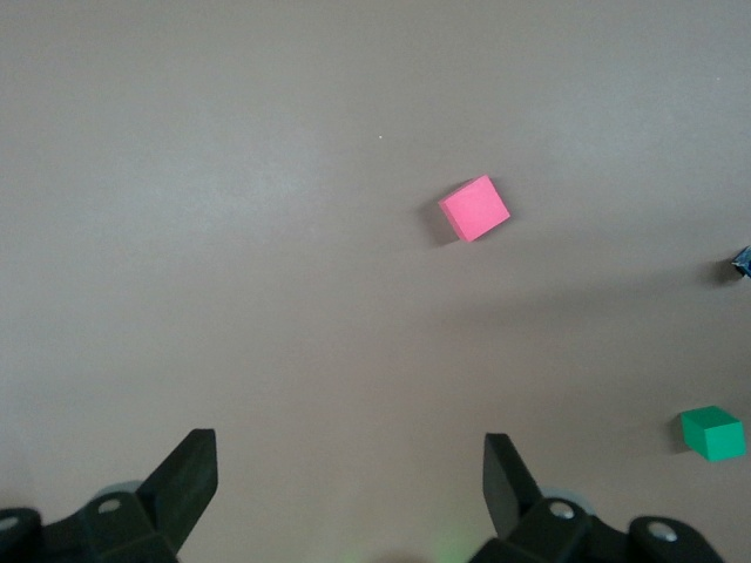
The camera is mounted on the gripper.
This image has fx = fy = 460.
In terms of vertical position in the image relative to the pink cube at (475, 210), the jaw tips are further down.
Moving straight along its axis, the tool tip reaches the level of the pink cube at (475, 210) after 392 millimeters.
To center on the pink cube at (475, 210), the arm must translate right.
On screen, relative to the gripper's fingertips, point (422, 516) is lower.
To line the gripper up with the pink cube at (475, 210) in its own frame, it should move 125 millimeters to the right and 119 millimeters up.
